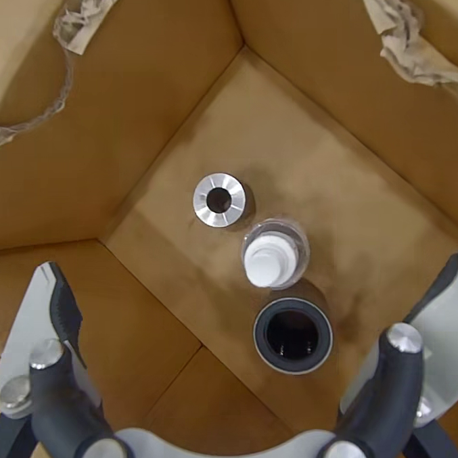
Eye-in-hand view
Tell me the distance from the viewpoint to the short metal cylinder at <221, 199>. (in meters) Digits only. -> 0.234
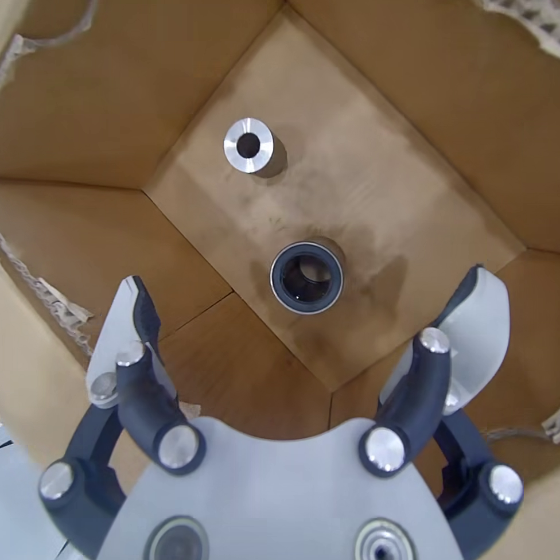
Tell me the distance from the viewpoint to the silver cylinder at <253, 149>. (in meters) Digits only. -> 0.209
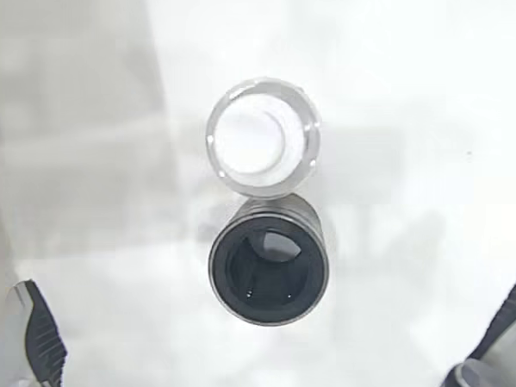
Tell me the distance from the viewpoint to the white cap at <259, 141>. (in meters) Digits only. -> 0.110
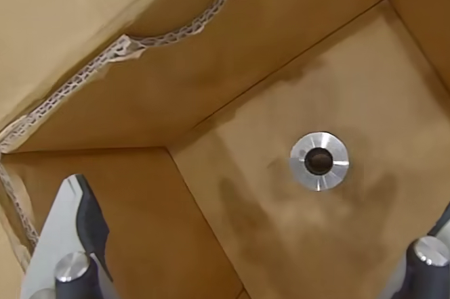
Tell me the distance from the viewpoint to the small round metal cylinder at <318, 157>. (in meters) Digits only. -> 0.212
